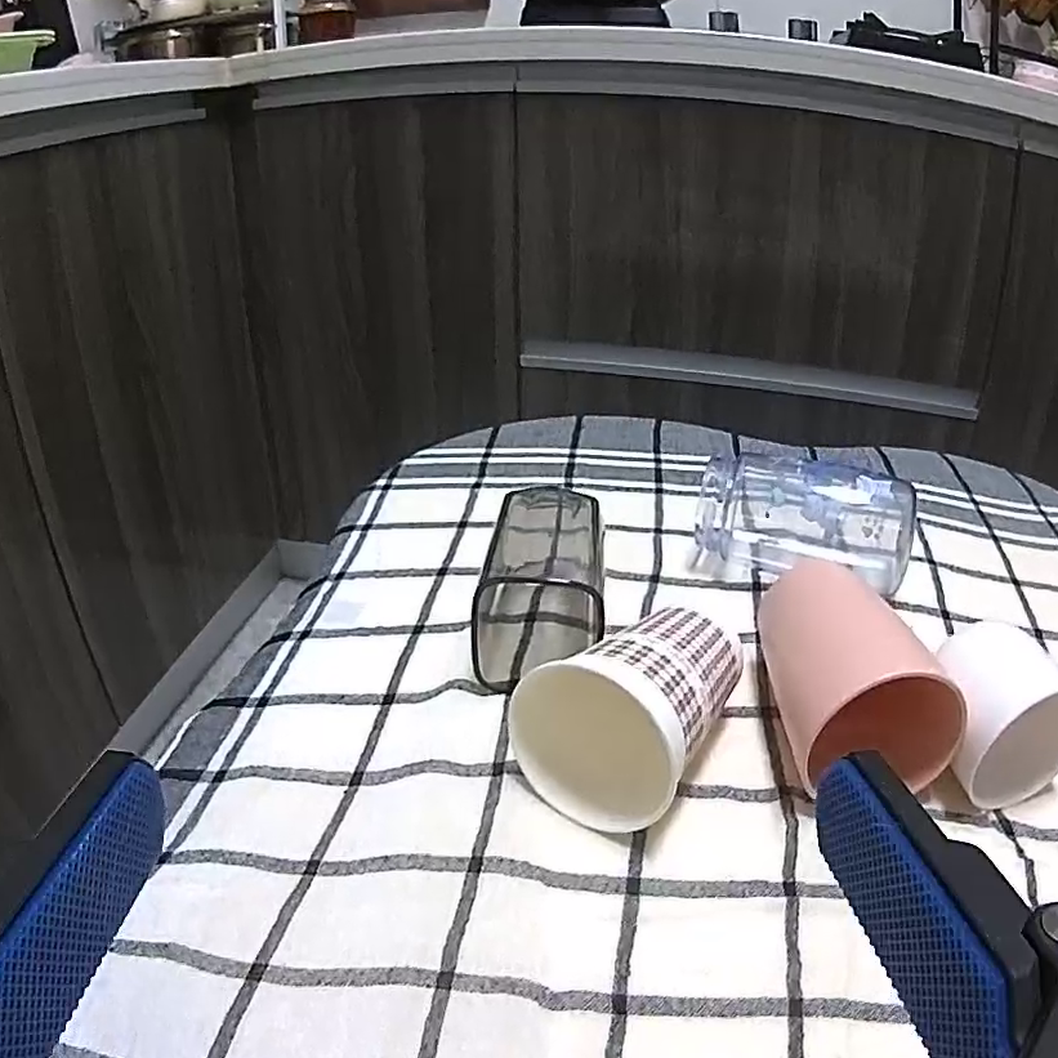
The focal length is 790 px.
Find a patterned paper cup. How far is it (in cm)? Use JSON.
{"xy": [610, 726], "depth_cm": 27.6}
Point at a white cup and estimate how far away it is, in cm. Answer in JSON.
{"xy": [1025, 714], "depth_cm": 25.5}
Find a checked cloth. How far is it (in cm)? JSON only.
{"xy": [409, 1052], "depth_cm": 21.2}
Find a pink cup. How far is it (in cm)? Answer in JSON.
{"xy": [853, 679], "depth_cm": 27.0}
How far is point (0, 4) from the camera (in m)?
0.899
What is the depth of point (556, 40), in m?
0.734
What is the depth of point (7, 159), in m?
0.565
